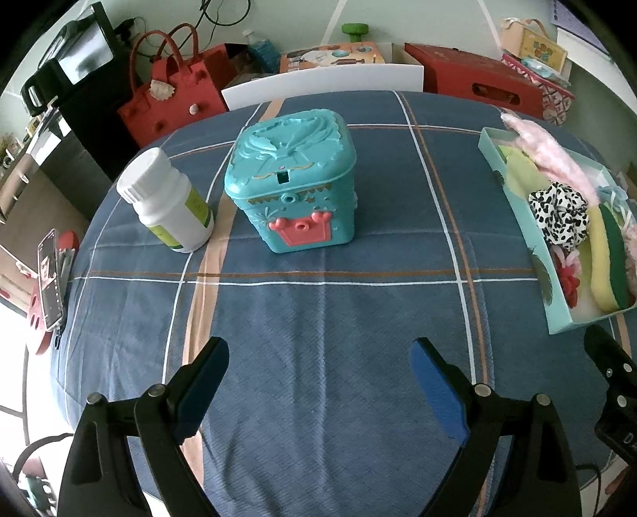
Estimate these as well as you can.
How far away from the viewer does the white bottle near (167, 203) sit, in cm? 16.7cm
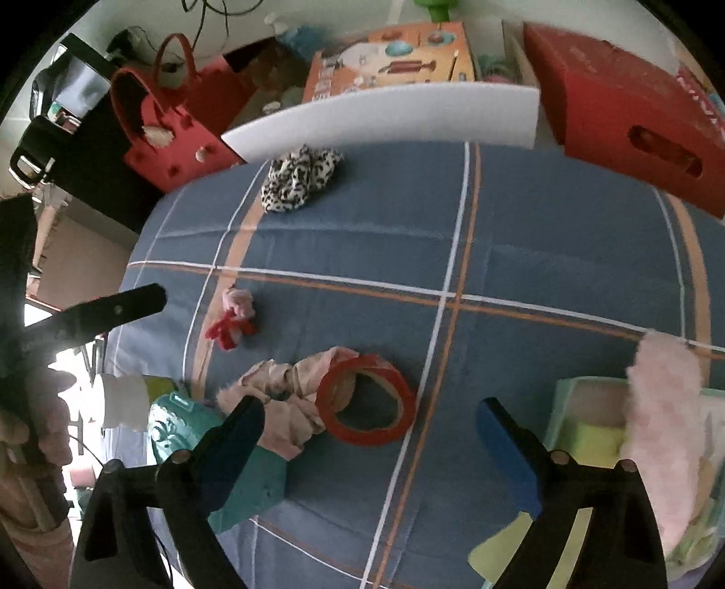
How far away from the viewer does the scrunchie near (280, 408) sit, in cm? 15.3cm
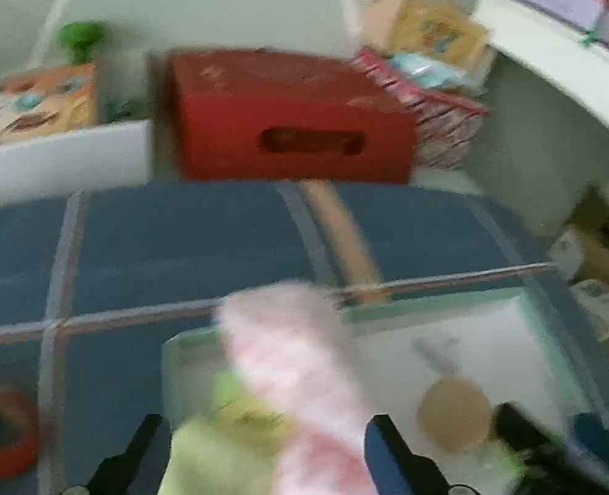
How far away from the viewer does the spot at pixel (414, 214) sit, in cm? 39.0cm
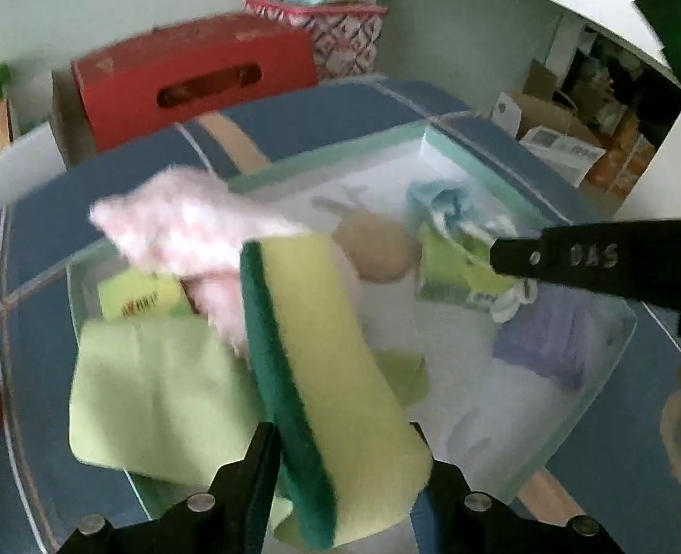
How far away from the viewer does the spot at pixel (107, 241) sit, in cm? 18.9cm
